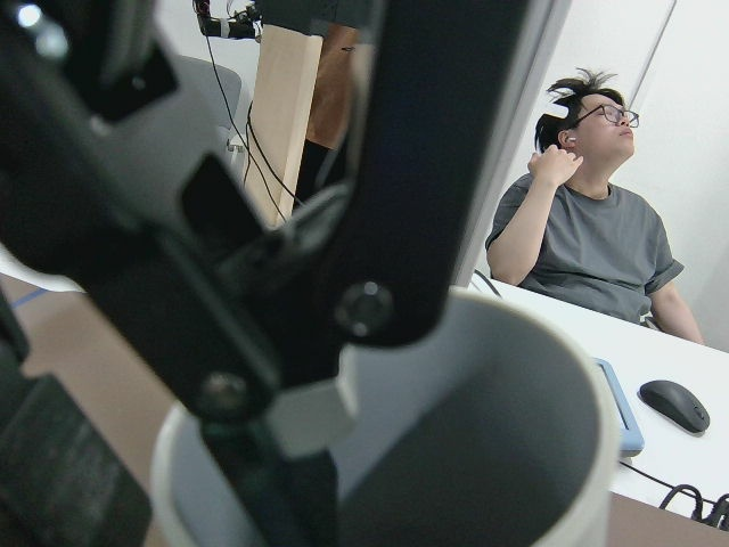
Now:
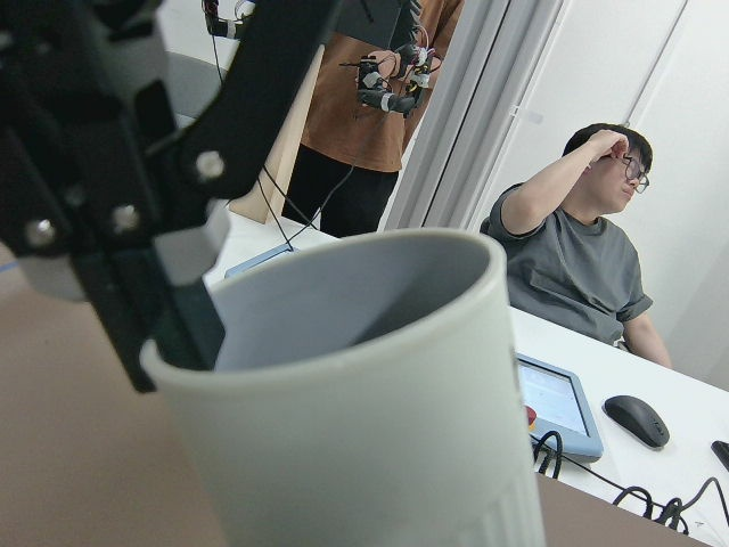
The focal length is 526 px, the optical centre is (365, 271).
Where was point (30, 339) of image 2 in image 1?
hidden
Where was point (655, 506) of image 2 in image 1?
[705, 503]
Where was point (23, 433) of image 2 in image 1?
hidden
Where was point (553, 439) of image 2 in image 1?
hidden
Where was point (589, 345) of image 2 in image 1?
[618, 328]
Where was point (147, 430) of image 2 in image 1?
hidden
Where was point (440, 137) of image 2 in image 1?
hidden
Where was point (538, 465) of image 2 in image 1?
hidden
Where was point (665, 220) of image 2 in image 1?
[684, 185]
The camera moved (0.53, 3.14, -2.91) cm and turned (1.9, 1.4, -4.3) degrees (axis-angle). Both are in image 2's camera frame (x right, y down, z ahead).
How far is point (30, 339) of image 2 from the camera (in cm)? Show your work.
In image 1: hidden, so can't triangulate
Depth by eye ≈ 47.7 cm
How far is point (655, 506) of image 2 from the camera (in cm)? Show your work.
In image 1: (705, 503)
Lens distortion: small
Corrected for the turn = (705, 503) rotated by (-1.9, -1.4, 4.3) degrees = (673, 545)
Disparity in y = 545 - 506 = 39 px
Pixels from centre = 545 - 271 = 274 px
Depth = (focal length × move down - pixels from centre × move ahead) / disparity = (526 × 3.14 - 274 × (-2.91)) / 39 = (1651.64 - (-797.34)) / 39 = 2448.98 / 39 = 62.8 cm
